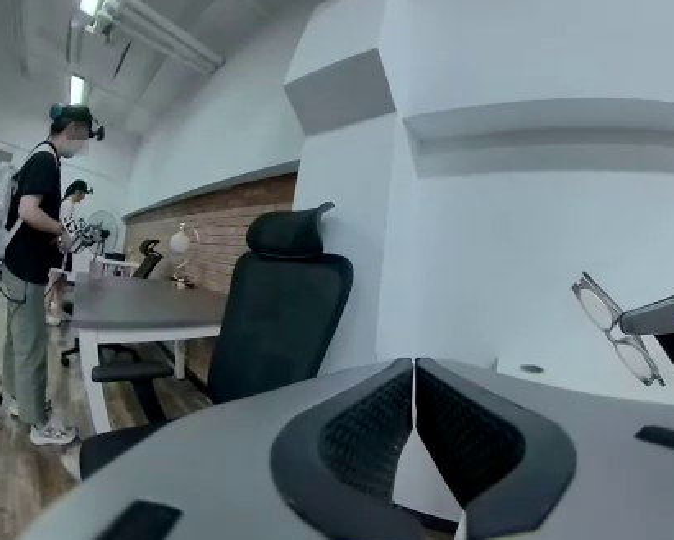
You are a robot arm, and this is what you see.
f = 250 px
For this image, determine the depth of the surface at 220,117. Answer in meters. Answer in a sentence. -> The camera is separated from the surface at 220,117 by 1.670 m.
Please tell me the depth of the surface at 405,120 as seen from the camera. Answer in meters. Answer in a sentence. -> In camera coordinates, the surface at 405,120 has a depth of 0.685 m.
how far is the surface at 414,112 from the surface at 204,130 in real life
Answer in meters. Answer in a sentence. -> As the crow flies, the surface at 204,130 to the surface at 414,112 is 1.911 m.
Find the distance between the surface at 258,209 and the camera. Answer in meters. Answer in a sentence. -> The surface at 258,209 appears at a camera distance of 1.390 m.
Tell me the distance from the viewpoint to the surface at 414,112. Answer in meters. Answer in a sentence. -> From where the picture was taken, the surface at 414,112 is about 0.649 m away.
